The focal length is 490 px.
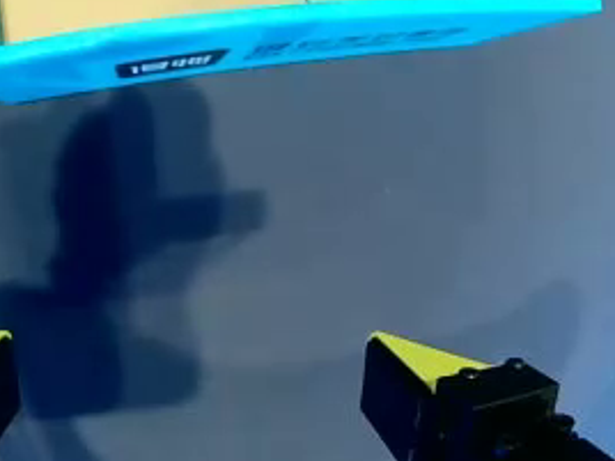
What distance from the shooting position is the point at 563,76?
42.0cm

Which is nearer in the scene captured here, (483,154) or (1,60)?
(1,60)

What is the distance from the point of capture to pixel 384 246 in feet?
1.232

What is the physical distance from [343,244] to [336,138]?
0.255 feet

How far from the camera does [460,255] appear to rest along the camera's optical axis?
1.326 ft

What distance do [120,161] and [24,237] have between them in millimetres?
85

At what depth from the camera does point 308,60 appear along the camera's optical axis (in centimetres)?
32.6

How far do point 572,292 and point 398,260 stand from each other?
9.66 inches

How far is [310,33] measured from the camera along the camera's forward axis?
0.217m

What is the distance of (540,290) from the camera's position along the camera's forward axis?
1.484 feet

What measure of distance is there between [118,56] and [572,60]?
43.9cm

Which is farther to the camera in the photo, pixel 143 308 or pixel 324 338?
pixel 324 338

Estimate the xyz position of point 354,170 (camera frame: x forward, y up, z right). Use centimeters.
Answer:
(35.4, 4.3, 3.5)

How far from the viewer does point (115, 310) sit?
0.315 metres

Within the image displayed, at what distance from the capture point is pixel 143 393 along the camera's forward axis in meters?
0.334

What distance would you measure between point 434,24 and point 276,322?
231 millimetres

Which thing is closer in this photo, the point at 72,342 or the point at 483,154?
the point at 72,342

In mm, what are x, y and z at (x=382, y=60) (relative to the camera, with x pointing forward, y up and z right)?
(346, 124, 60)

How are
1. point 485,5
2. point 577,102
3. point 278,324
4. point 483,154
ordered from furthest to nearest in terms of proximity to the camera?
1. point 577,102
2. point 483,154
3. point 278,324
4. point 485,5

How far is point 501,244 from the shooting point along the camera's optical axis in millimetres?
420

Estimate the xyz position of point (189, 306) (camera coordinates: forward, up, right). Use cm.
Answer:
(33.2, -5.4, -8.1)

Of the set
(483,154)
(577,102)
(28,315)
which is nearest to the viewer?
(28,315)

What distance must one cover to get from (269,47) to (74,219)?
171mm
